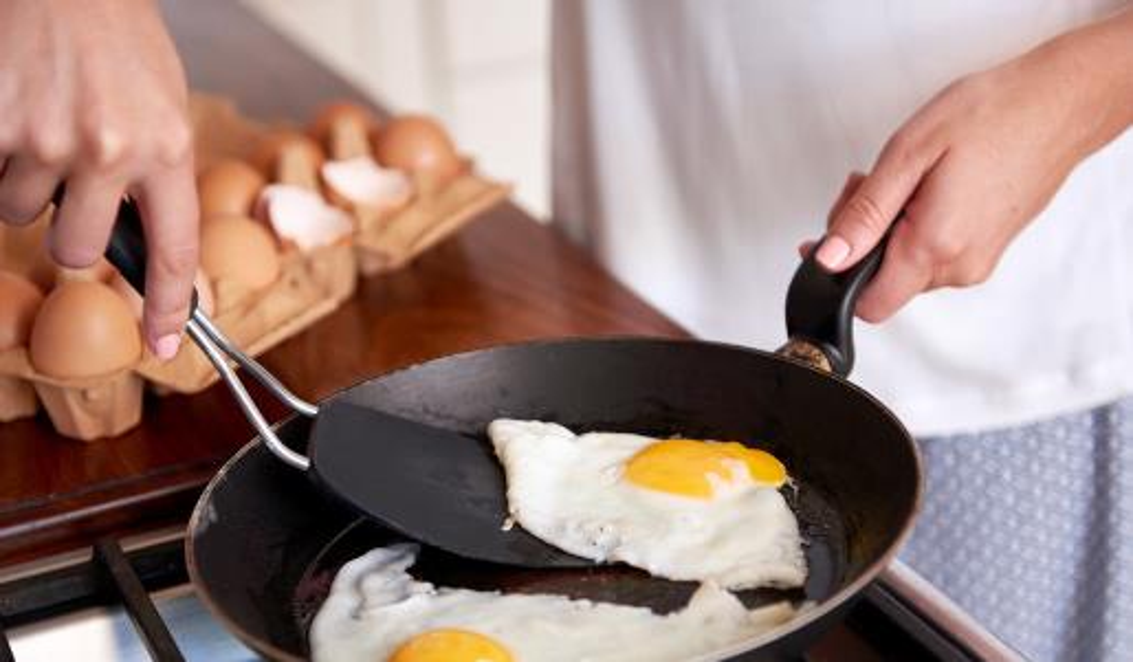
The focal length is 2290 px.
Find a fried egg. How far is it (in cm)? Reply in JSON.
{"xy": [654, 502], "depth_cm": 81.0}
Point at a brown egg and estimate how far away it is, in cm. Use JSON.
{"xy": [84, 333], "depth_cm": 89.4}
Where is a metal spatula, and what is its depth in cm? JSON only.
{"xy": [370, 451], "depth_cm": 82.0}
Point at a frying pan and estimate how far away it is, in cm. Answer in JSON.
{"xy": [588, 388], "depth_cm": 87.4}
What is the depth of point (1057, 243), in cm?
104.1
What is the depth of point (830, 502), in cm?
81.6
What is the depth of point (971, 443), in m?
1.096
